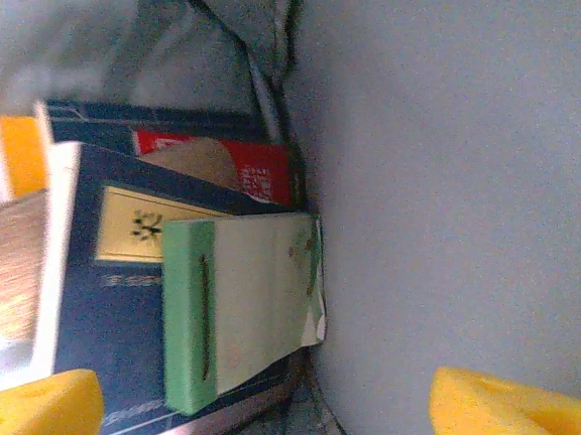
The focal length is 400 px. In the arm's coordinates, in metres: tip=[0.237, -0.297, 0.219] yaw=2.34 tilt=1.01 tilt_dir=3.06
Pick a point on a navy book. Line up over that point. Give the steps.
Navy book: pixel (108, 292)
Going straight down, the gripper lands at: (78, 348)
Offset right in the image ≈ 0.011 m
Offset up in the image ≈ 0.021 m
Image right, in the arm's axes = (cos(yaw), sin(yaw)) = (cos(2.34), sin(2.34)) = (-0.696, 0.718)
Image up, in the arm's axes = (-sin(yaw), cos(yaw)) = (-0.718, -0.696)
Move = offset right · image right + offset up · image up = 0.011 · (-0.696, 0.718) + 0.021 · (-0.718, -0.696) = (-0.023, -0.007) m
Target = tip + move = (0.237, -0.297) + (-0.023, -0.007) = (0.214, -0.304) m
Length of the move = √((-0.023)² + (-0.007)²) = 0.024 m
Lined up to begin with (within 0.02 m)? 0.024 ≥ 0.02, so no
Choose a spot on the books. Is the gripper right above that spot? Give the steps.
Books: pixel (88, 333)
Going straight down, the gripper lands at: (78, 348)
Offset right in the image ≈ 0.004 m
Offset up in the image ≈ 0.006 m
Image right, in the arm's axes = (cos(yaw), sin(yaw)) = (cos(2.34), sin(2.34)) = (-0.696, 0.718)
Image up, in the arm's axes = (-sin(yaw), cos(yaw)) = (-0.718, -0.696)
Move = offset right · image right + offset up · image up = 0.004 · (-0.696, 0.718) + 0.006 · (-0.718, -0.696) = (-0.007, -0.001) m
Target = tip + move = (0.237, -0.297) + (-0.007, -0.001) = (0.230, -0.298) m
Length of the move = √((-0.007)² + (-0.001)²) = 0.007 m
Lined up (within 0.02 m)? 0.007 < 0.02, so yes
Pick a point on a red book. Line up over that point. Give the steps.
Red book: pixel (258, 166)
Going straight down, the gripper lands at: (78, 348)
Offset right in the image ≈ 0.130 m
Offset up in the image ≈ 0.108 m
Image right, in the arm's axes = (cos(yaw), sin(yaw)) = (cos(2.34), sin(2.34)) = (-0.696, 0.718)
Image up, in the arm's axes = (-sin(yaw), cos(yaw)) = (-0.718, -0.696)
Move = offset right · image right + offset up · image up = 0.130 · (-0.696, 0.718) + 0.108 · (-0.718, -0.696) = (-0.168, 0.018) m
Target = tip + move = (0.237, -0.297) + (-0.168, 0.018) = (0.069, -0.279) m
Length of the move = √((-0.168)² + 0.018²) = 0.169 m
Lined up to begin with (within 0.02 m)? 0.169 ≥ 0.02, so no
